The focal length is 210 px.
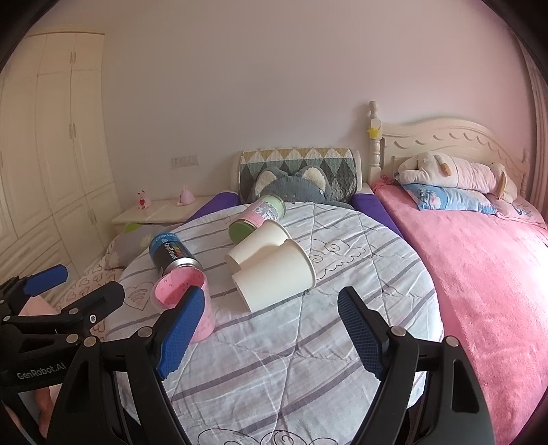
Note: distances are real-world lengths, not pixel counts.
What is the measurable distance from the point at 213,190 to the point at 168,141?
55.4cm

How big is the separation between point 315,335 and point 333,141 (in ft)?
4.04

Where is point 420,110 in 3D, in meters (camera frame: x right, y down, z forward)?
(0.961, -0.796, 0.920)

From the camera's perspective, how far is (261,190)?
3.572 feet

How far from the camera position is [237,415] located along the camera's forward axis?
137mm

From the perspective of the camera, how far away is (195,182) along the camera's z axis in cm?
151.3

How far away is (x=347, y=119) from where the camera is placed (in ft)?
3.58

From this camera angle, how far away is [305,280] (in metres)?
0.25

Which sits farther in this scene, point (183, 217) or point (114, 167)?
point (114, 167)

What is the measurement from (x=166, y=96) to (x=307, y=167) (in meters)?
1.21

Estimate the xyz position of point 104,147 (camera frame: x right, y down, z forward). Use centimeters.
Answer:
(-163.2, -86.6, 147.0)

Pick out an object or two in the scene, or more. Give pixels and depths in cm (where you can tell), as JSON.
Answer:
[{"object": "pink bed", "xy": [479, 273]}, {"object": "striped tablecloth", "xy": [274, 369], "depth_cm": 18.0}, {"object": "pink cup", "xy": [204, 324]}]

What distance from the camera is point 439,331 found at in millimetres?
181

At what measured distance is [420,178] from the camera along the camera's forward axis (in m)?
0.89

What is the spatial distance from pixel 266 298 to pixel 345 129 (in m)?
1.23

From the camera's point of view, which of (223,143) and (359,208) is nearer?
(359,208)

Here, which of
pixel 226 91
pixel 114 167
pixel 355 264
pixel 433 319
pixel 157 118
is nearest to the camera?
pixel 433 319

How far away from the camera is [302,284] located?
0.25 meters
